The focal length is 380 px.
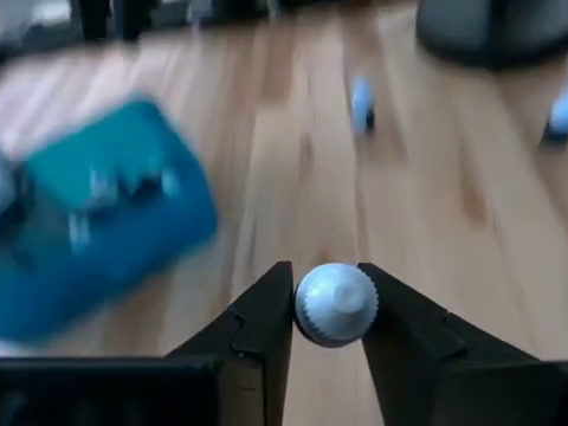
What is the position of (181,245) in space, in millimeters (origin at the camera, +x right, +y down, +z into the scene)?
(-75, 24, 285)

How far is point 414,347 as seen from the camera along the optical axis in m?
0.068

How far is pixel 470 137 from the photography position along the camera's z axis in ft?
1.003

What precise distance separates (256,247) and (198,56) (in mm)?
308

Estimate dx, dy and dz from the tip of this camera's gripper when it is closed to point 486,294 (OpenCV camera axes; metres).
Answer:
(0.108, 0.029, 0.115)

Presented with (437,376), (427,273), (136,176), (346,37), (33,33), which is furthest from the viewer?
(33,33)

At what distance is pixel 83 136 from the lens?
0.315 meters

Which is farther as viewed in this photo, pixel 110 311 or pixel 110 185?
pixel 110 185

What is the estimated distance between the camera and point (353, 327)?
0.079 meters

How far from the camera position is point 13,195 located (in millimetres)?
242

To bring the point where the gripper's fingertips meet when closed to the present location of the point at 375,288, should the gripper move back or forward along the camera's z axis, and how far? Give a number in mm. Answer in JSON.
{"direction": "back", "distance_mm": 25}

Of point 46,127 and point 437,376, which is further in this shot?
point 46,127

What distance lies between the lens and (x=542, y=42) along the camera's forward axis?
0.323 meters

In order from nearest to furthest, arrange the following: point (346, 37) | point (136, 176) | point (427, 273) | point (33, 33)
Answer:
point (427, 273)
point (136, 176)
point (346, 37)
point (33, 33)

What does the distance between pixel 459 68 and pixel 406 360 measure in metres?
0.366

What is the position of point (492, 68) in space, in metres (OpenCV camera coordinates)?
(0.191, -0.132, 0.342)

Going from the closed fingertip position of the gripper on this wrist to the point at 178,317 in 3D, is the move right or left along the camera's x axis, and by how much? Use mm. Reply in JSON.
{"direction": "left", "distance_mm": 84}

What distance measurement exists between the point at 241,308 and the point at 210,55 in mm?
459

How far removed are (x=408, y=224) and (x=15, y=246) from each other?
267 millimetres

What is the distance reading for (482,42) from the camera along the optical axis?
1.113 ft

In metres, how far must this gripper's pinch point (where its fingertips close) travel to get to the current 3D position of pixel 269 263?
0.162

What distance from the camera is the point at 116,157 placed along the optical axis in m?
0.336

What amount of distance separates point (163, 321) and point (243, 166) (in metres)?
0.146

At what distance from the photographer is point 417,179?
0.289m

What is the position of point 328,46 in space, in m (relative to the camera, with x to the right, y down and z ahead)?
(0.051, -0.189, 0.435)

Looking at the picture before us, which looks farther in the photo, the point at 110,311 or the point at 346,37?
the point at 346,37

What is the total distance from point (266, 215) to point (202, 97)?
0.191 meters
